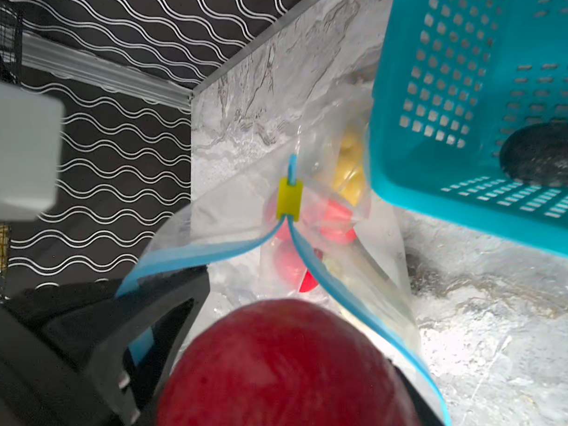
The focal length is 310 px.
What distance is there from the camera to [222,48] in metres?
0.563

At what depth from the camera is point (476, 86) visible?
24.2cm

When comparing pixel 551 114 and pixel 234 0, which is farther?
pixel 234 0

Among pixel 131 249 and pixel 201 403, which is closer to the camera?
pixel 201 403

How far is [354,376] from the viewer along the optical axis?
0.210ft

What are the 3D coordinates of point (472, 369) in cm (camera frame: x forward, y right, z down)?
(25.4, 15.3, 11.8)

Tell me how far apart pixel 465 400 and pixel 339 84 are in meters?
0.316

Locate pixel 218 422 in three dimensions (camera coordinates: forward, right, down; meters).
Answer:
(0.060, -0.012, 0.037)

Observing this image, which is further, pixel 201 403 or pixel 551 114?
pixel 551 114

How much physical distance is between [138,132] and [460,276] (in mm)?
626

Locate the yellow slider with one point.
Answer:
(288, 198)

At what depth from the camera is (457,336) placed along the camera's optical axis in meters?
0.263

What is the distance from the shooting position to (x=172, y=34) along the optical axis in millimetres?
528

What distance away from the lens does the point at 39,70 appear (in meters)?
0.541

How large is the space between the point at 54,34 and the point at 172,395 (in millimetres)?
656

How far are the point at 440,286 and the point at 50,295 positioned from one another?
275 millimetres

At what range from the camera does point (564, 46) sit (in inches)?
8.52

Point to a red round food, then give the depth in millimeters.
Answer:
[284, 399], 60 millimeters

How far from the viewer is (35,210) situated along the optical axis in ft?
0.260
